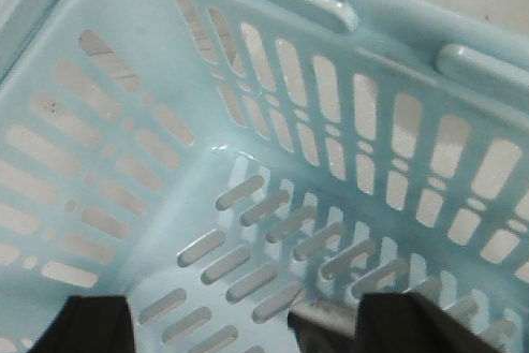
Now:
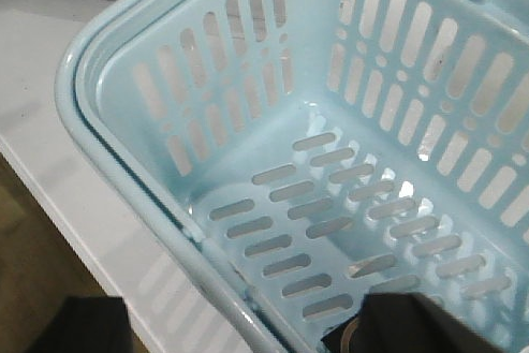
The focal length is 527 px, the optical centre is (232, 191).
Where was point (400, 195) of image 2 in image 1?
[355, 241]
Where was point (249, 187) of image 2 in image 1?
[176, 272]
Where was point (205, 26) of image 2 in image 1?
[18, 142]
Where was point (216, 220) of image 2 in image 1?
[146, 325]
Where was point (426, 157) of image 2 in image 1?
[370, 192]
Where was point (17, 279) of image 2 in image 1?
hidden
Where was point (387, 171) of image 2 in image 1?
[333, 211]
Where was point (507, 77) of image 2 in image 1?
[420, 119]
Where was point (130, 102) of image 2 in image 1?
out of view
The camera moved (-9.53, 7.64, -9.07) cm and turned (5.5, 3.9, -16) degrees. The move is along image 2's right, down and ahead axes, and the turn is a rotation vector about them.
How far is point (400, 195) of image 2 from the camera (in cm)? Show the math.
Same point in image 1: (355, 241)
Lens distortion: small
With the camera's turn undone = (355, 241) rotated by (-5.5, -3.9, 16) degrees = (294, 318)
Parallax in y = 318 - 195 = 123 px
Pixels from centre = 318 - 191 = 127 px
Depth = (focal length · move down - pixels from centre · move ahead) / parallax = (527 · 7.64 - 127 · (-9.07)) / 123 = (4026.28 - (-1151.89)) / 123 = 5178.17 / 123 = 42.1 cm
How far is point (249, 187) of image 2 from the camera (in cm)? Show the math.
Same point in image 1: (176, 272)
Lens distortion: small
With the camera's turn undone = (176, 272) rotated by (-5.5, -3.9, 16) degrees = (110, 301)
Parallax in x = 110 - 249 = -139 px
Pixels from centre = 110 - 232 = -122 px
Depth = (focal length · move right - pixels from centre · move ahead) / parallax = (527 · (-9.53) - (-122) · (-9.07)) / (-139) = (-5022.31 - 1106.54) / (-139) = -6128.85 / (-139) = 44.1 cm
